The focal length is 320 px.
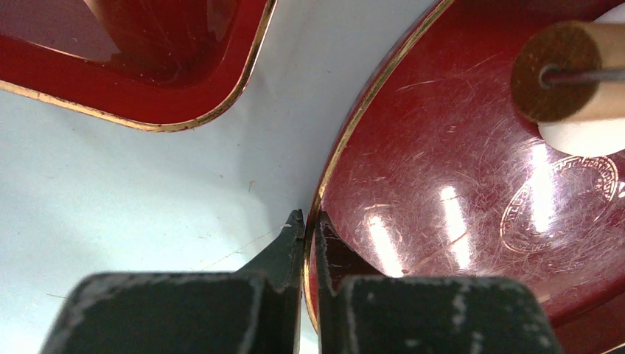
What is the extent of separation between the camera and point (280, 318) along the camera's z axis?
50 millimetres

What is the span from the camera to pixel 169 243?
0.148m

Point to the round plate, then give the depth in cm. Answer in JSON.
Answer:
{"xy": [442, 147], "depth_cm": 14.7}

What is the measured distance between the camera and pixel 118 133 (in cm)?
11.8

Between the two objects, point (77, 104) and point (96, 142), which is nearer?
point (77, 104)

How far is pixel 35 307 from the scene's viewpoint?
0.153 m

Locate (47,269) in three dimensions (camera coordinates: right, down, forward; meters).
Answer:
(-0.122, 0.042, 0.144)

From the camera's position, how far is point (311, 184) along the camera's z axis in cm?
14.6

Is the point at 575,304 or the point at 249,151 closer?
the point at 249,151

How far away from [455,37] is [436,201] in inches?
3.09

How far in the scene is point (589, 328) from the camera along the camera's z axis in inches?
9.58

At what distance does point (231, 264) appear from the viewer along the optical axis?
165mm

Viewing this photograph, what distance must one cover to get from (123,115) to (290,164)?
0.214 ft

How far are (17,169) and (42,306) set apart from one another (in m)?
0.078

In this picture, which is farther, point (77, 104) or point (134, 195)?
point (134, 195)

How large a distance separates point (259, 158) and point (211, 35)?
0.164ft

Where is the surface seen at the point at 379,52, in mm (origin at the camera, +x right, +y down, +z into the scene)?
(24, -47, 120)

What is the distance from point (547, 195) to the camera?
17.5 centimetres
